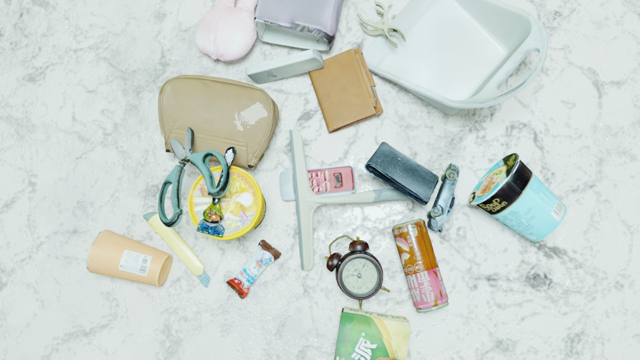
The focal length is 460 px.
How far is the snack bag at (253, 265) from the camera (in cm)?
80.1
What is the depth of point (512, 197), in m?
0.697
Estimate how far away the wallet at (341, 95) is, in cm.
82.7
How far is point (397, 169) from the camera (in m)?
0.770
